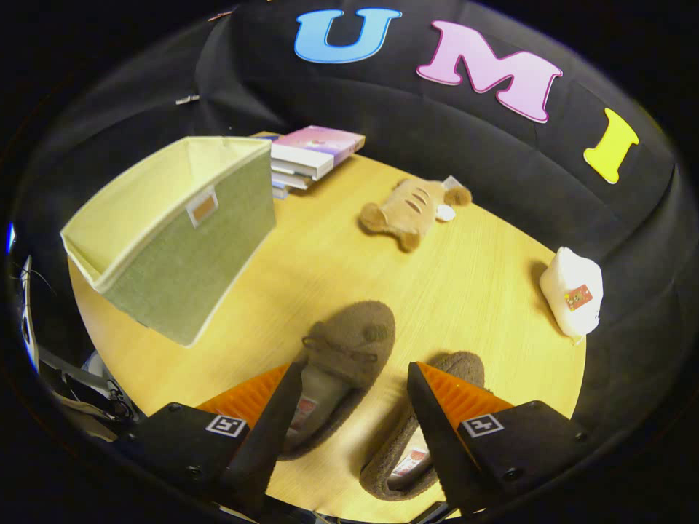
<question>Checking: how far is the green fabric storage box @ (x=178, y=232) from my camera right now?</question>
<answer>Approximately 17 cm</answer>
<question>Find the distance between the wooden table @ (x=470, y=291) and the camera.</question>
<answer>Approximately 35 cm</answer>
<question>how far away is the tan plush toy @ (x=408, y=210) from the camera in this shot</question>
<answer>Approximately 38 cm</answer>
<question>Say the depth of pixel (x=539, y=354).</question>
<answer>Approximately 28 cm</answer>
<question>How far is pixel (x=501, y=385) from where the picture was taken?</question>
<answer>Approximately 25 cm</answer>
<question>Find the distance between pixel (x=286, y=233) and the camera.</question>
<answer>Approximately 39 cm</answer>
<question>What's the depth to pixel (x=251, y=322)?</question>
<answer>Approximately 29 cm</answer>
